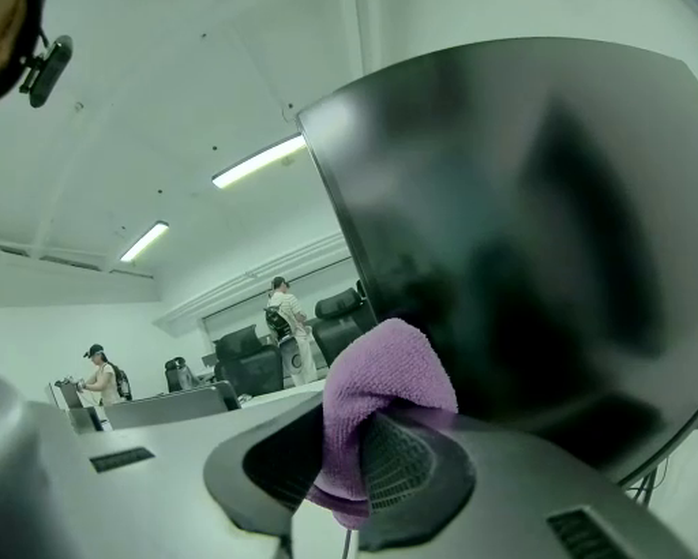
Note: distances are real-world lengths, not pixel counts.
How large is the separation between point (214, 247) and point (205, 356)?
90.94 inches

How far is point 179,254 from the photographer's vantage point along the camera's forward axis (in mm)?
3788

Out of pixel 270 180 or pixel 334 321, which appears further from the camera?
pixel 270 180

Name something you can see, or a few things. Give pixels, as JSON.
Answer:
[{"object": "cloth", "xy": [371, 394]}]

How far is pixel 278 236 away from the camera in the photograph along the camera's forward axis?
11.667 ft

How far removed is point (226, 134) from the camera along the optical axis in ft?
6.763

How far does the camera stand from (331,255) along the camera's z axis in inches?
145.88

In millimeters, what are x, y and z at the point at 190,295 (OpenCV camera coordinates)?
(-3391, 295, 3716)

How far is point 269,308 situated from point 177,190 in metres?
2.354

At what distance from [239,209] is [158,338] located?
3.391 metres

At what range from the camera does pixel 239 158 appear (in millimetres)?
2506

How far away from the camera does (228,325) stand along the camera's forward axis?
12.976 feet

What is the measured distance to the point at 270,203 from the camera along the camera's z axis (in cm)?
358.6

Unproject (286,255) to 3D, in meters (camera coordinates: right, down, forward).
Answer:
(-0.964, -0.379, 3.118)

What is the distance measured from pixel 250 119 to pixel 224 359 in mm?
2650

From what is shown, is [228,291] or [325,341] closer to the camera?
[325,341]

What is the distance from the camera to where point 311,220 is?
3.515 metres

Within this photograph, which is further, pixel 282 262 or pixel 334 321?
pixel 282 262
